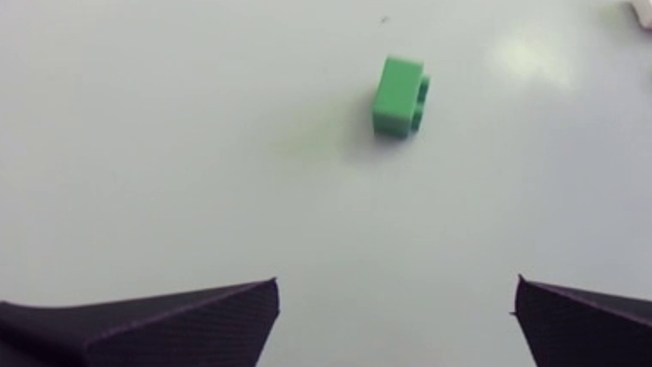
At what distance from the camera does pixel (76, 199) appear? Give it in centimetres. Just the number.
Answer: 23.0
Say the depth of pixel (71, 103). Give it in centimetres. Just the number.
Answer: 24.7
hey which is further back, pixel (107, 90) or pixel (354, 199)
Answer: pixel (107, 90)
